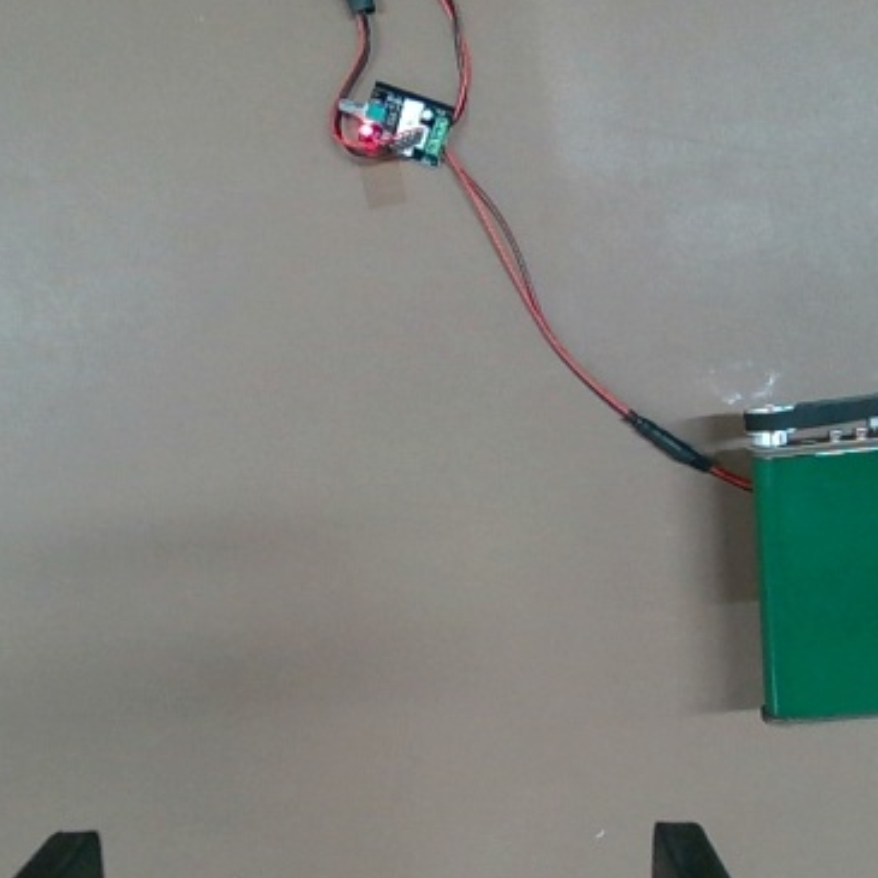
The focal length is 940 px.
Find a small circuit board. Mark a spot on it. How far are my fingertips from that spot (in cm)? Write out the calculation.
Where the fingertips would meet: at (384, 848), depth ≈ 16.4 cm
Small circuit board: at (400, 119), depth ≈ 53.2 cm
Ahead = object depth − fingertip depth = 53.2 − 16.4 = 36.8 cm
Right of the fingertips ≈ -1.4 cm
Down from the fingertips ≈ -27.8 cm
Distance = √(ahead² + right² + down²) = √(36.8² + (-1.4)² + (-27.8)²) = 46.1 cm
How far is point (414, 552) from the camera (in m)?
0.588
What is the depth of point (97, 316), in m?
0.575
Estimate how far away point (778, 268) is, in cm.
54.6
